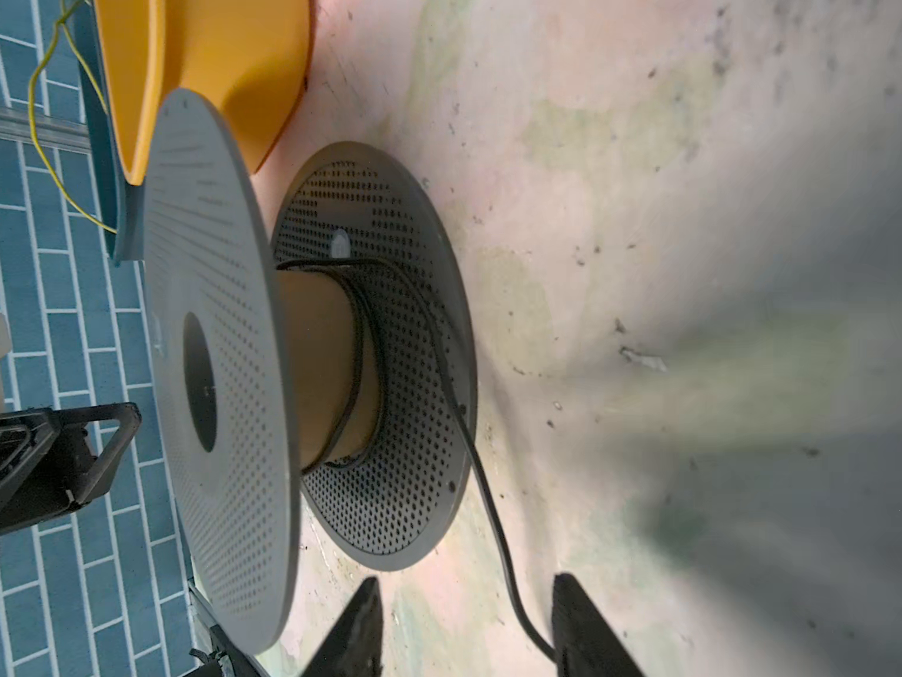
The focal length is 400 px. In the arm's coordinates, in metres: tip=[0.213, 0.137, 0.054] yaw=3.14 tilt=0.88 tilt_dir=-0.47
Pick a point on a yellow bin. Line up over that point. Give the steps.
Yellow bin: pixel (231, 50)
Spot straight below the gripper: (559, 532)
Error right in the picture ≈ -0.134 m
Error up in the picture ≈ 0.168 m
Picture right, in the arm's axes = (cos(yaw), sin(yaw)) = (cos(3.14), sin(3.14)) = (-1.000, 0.002)
Picture up, in the arm's axes = (-sin(yaw), cos(yaw)) = (-0.002, -1.000)
Move = error right × picture right + error up × picture up = -0.134 × (-1.000, 0.002) + 0.168 × (-0.002, -1.000) = (0.134, -0.168) m
Goal = tip + move = (0.213, 0.137) + (0.134, -0.168) = (0.347, -0.031) m
Distance to move = √(0.134² + (-0.168)²) = 0.215 m
Already lined up (within 0.02 m)? 0.215 ≥ 0.02, so no
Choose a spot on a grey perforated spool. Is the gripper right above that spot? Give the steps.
Grey perforated spool: pixel (208, 258)
Spot straight below the gripper: (559, 532)
Error right in the picture ≈ -0.086 m
Error up in the picture ≈ 0.080 m
Picture right, in the arm's axes = (cos(yaw), sin(yaw)) = (cos(3.14), sin(3.14)) = (-1.000, 0.002)
Picture up, in the arm's axes = (-sin(yaw), cos(yaw)) = (-0.002, -1.000)
Move = error right × picture right + error up × picture up = -0.086 × (-1.000, 0.002) + 0.080 × (-0.002, -1.000) = (0.086, -0.080) m
Goal = tip + move = (0.213, 0.137) + (0.086, -0.080) = (0.299, 0.057) m
Distance to move = √(0.086² + (-0.080)²) = 0.117 m
Lined up (within 0.02 m)? 0.117 ≥ 0.02, so no
